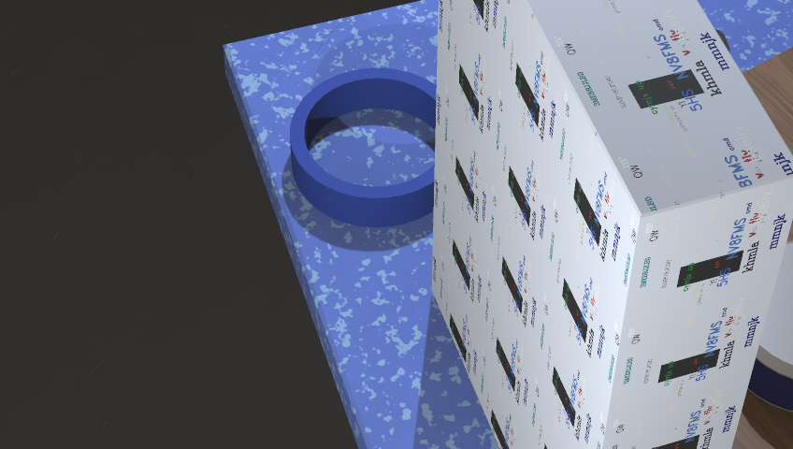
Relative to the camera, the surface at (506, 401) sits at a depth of 32.8 inches.
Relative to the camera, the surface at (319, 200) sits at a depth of 37.7 inches.
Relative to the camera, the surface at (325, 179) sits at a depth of 37.3 inches.
